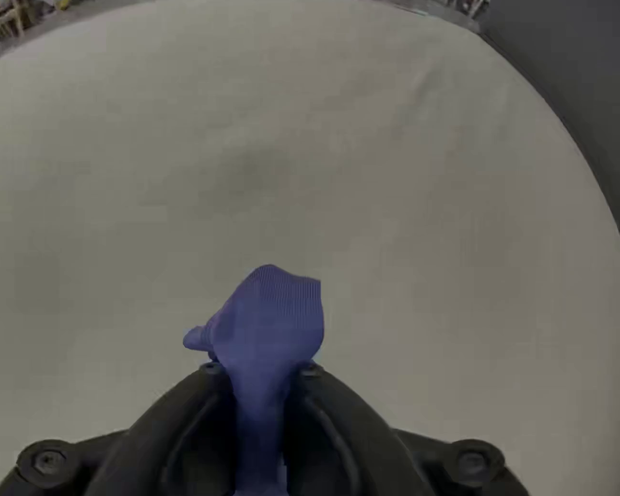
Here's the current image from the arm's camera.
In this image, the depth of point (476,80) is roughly 428 millimeters.
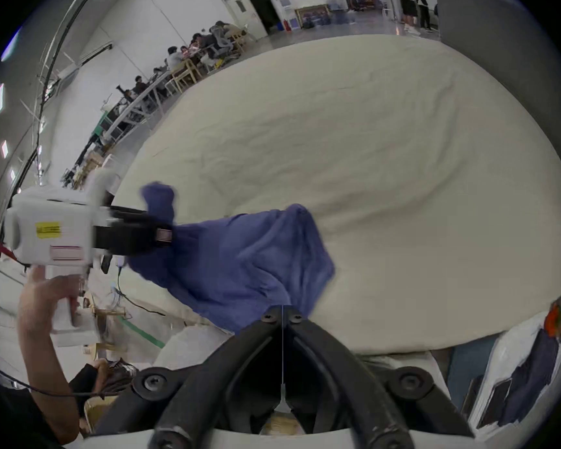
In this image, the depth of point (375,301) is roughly 200 millimeters.
